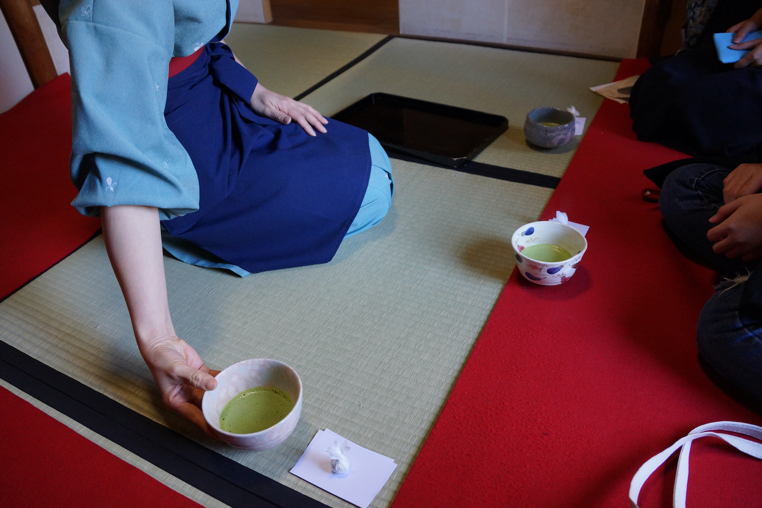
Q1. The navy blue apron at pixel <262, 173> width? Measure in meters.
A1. 0.50 m

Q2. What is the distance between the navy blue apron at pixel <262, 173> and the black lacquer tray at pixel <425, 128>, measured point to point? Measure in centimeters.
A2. 72 cm

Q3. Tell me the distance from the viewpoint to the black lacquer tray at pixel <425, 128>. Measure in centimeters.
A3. 207 cm

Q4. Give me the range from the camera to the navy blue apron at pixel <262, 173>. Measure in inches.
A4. 58 in

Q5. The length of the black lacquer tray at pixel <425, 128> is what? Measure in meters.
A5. 0.46 m

